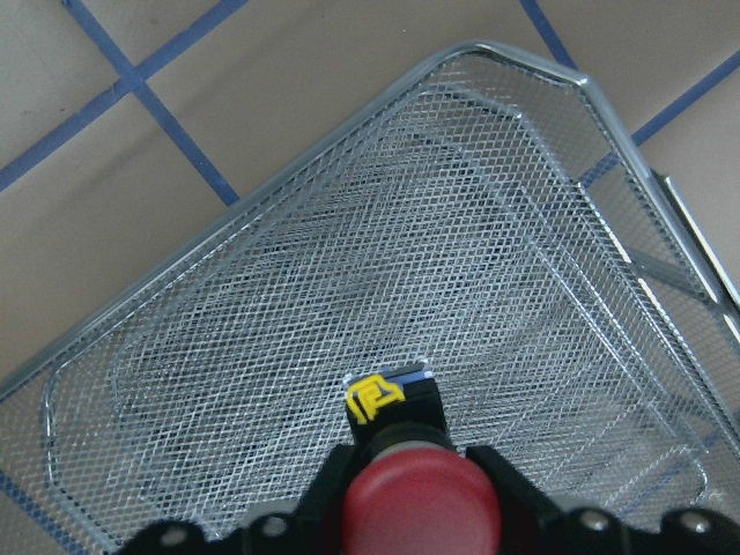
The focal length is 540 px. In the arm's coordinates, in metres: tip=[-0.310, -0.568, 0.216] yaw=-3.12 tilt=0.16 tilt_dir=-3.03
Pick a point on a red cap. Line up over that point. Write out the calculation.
Red cap: pixel (420, 502)
Going straight down, the gripper lands at: (411, 471)
Gap right in the image ≈ -0.005 m
Gap up in the image ≈ 0.007 m (measured parallel to the ground, though from here the point appears below the landing spot)
Image right, in the arm's axes = (cos(yaw), sin(yaw)) = (cos(-3.12), sin(-3.12)) = (-1.000, -0.022)
Image up, in the arm's axes = (-sin(yaw), cos(yaw)) = (0.022, -1.000)
Move = gap right × image right + gap up × image up = -0.005 × (-1.000, -0.022) + 0.007 × (0.022, -1.000) = (0.005, -0.007) m
Goal = tip + move = (-0.310, -0.568) + (0.005, -0.007) = (-0.305, -0.575) m
Distance to move = √(0.005² + (-0.007)²) = 0.009 m
Lined up already (within 0.02 m)? 0.009 < 0.02, so yes
